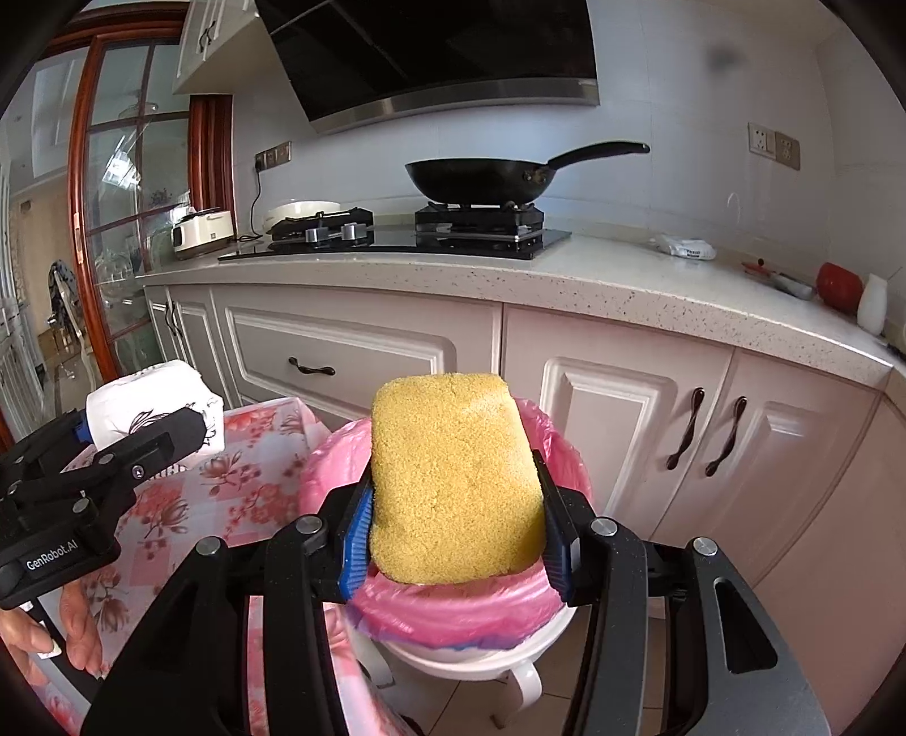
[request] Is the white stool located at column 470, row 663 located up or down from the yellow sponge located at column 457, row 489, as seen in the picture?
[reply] Down
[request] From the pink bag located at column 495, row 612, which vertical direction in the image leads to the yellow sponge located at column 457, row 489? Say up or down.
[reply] Up
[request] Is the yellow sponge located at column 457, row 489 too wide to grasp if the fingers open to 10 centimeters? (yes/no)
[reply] No
